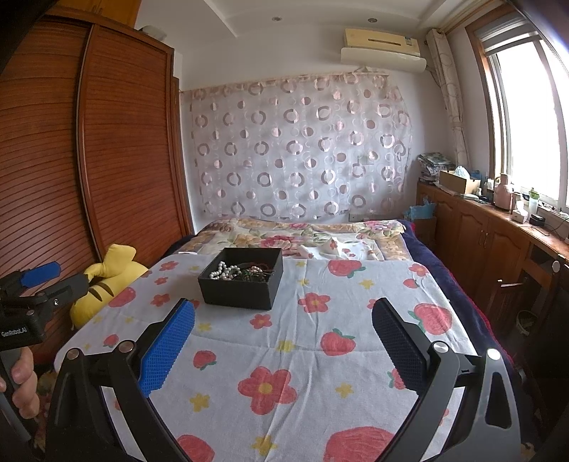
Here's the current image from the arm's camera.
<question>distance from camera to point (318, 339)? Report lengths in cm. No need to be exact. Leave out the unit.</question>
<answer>29</answer>
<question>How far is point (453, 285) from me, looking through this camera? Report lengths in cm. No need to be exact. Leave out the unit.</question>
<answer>71</answer>
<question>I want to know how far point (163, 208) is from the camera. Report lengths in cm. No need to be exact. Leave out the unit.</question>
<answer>119</answer>
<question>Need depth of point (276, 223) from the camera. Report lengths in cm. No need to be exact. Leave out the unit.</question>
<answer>158</answer>
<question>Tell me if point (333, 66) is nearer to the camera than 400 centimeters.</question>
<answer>Yes</answer>
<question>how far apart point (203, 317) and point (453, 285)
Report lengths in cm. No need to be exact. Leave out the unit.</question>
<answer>93</answer>
